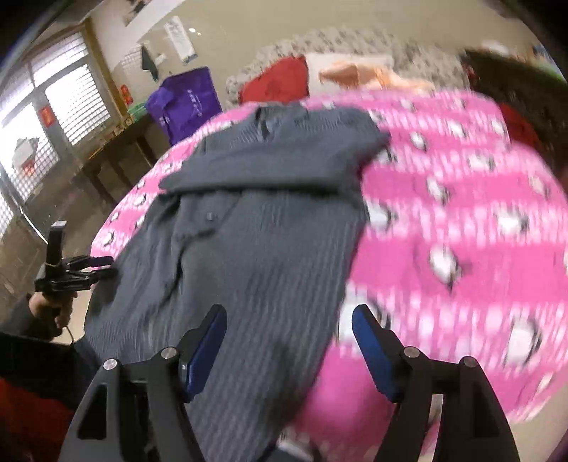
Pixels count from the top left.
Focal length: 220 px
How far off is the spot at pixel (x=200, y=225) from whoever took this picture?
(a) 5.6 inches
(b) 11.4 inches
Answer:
(b)
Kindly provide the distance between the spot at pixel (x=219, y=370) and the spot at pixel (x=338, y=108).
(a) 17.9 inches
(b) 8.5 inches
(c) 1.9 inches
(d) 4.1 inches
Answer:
(a)
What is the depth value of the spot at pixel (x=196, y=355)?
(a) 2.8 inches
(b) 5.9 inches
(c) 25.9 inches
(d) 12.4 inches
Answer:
(a)
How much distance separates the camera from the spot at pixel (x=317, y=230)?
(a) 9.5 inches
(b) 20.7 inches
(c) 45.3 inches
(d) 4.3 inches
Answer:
(a)
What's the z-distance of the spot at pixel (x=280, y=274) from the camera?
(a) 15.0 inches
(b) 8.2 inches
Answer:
(b)
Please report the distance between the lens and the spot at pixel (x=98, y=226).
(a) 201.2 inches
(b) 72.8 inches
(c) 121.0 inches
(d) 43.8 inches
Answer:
(b)
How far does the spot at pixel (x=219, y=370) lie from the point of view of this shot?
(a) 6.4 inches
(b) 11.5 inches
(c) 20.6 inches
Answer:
(a)
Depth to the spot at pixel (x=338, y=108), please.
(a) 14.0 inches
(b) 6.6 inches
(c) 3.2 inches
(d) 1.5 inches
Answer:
(a)
